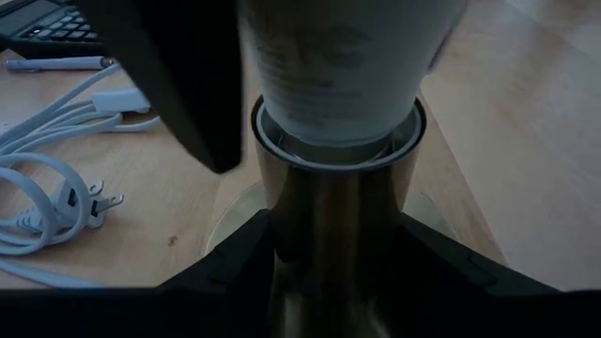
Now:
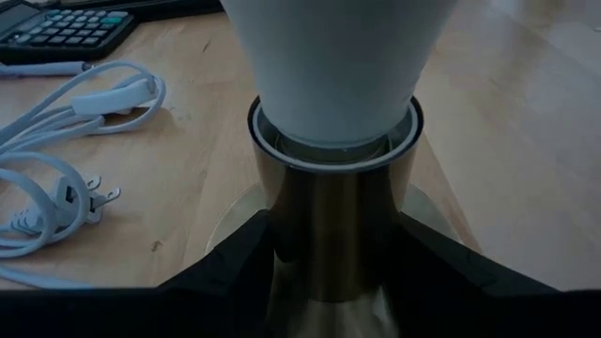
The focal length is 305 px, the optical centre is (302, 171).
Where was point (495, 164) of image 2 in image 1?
[516, 168]
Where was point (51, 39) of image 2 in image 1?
[70, 34]
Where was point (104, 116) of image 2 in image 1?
[123, 114]
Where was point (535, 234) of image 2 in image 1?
[558, 239]
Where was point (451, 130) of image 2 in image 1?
[470, 132]
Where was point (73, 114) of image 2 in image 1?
[93, 109]
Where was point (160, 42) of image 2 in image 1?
hidden
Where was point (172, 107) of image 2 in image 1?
hidden
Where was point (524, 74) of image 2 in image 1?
[546, 77]
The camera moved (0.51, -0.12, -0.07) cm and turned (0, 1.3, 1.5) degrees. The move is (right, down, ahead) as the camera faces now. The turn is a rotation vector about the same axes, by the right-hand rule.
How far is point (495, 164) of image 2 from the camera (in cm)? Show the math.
Same point in image 1: (516, 168)
Lens distortion: small
With the camera's turn undone = (516, 168) rotated by (0, -1.3, -1.5) degrees = (506, 163)
Parallax in x = 506 − 495 = 11 px
Pixels from centre = 506 − 302 = 204 px
Depth = (focal length × move right − pixels from centre × move ahead) / parallax = (305 × 0.51 − 204 × (-0.07)) / 11 = (155.55 − (-14.28)) / 11 = 169.83 / 11 = 15.4 cm
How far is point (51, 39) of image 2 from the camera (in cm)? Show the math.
Same point in image 1: (70, 34)
Lens distortion: small
With the camera's turn undone = (70, 34) rotated by (0, -1.3, -1.5) degrees = (55, 38)
Parallax in x = 55 − 51 = 4 px, too small to triangulate
Estimated depth ≈ 32.2 cm
